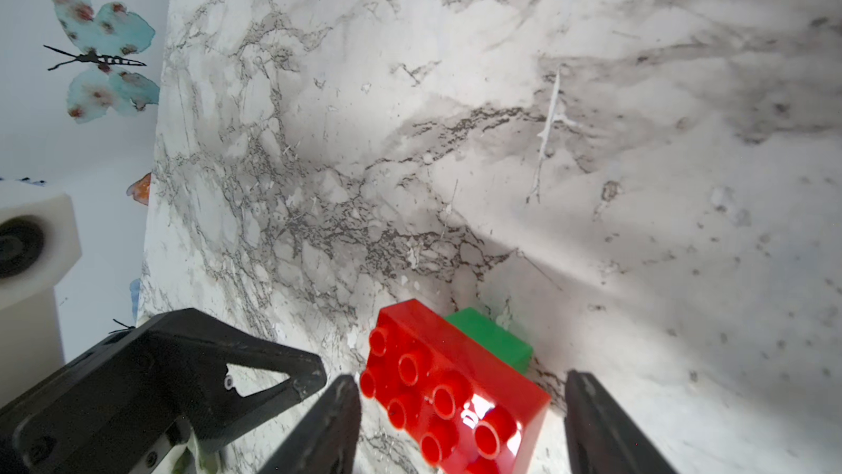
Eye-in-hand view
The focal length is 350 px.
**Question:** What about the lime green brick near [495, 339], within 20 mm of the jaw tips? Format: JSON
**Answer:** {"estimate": false}

